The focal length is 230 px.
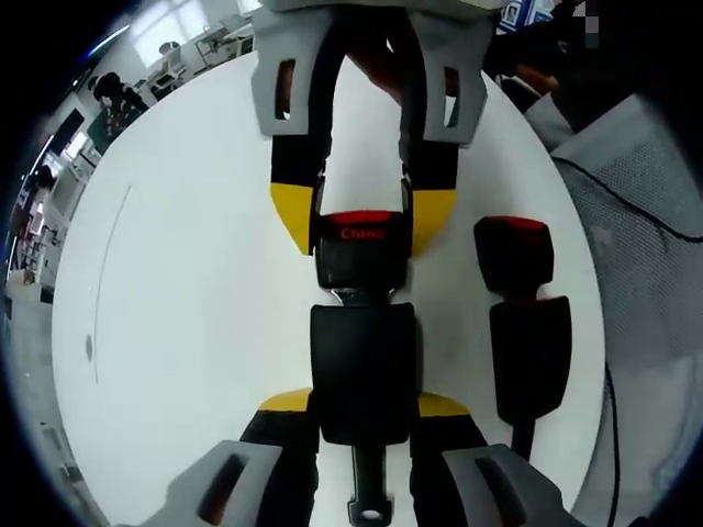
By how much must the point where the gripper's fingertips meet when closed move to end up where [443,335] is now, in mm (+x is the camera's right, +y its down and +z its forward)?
(44, -26, 11)

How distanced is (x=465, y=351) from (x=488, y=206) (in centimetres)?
10.4

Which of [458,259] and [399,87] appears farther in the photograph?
[458,259]

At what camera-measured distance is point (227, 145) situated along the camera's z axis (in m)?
0.179

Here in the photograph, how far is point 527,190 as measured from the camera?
0.152 meters

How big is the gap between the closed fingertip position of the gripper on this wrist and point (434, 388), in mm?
38

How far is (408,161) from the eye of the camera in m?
0.093

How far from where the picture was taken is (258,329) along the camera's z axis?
132 millimetres

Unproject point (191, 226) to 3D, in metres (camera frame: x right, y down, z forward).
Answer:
(-0.145, -0.045, 0.155)

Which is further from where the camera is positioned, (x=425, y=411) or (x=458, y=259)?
(x=458, y=259)

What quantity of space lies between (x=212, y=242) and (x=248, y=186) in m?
0.053

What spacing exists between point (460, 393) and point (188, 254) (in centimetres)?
21.9

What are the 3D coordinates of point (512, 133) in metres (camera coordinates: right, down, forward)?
(0.160, -0.156, 0.172)

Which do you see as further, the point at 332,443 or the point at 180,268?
the point at 180,268

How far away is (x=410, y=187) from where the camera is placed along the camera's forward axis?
10.2 cm

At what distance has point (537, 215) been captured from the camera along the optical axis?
0.476 ft

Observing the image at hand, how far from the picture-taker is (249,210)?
0.154 metres

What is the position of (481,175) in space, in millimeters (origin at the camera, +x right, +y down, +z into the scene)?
(96, -84, 155)

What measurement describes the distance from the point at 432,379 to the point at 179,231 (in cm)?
22.7

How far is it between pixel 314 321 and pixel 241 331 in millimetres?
62

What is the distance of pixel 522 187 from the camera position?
0.500 ft

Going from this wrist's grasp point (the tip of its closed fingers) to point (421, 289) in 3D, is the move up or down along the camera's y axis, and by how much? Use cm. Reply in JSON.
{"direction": "up", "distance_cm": 5.3}

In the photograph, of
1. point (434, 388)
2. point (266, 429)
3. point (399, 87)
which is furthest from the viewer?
point (434, 388)

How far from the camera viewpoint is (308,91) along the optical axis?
6.9cm

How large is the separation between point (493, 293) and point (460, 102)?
0.112 m

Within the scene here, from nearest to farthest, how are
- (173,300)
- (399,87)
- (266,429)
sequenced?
(266,429)
(399,87)
(173,300)

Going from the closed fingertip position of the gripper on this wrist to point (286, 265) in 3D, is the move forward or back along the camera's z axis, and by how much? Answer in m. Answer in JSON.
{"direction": "forward", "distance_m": 0.026}
